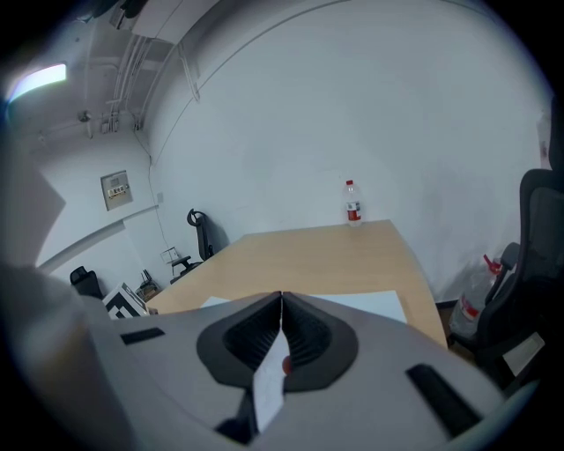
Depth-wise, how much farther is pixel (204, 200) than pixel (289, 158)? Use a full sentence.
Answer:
Subtracting the depth of pixel (289, 158) from that of pixel (204, 200) gives 46.6cm.
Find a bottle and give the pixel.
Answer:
(354, 203)
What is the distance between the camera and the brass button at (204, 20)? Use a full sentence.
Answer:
I don't see the brass button anywhere in the frame.
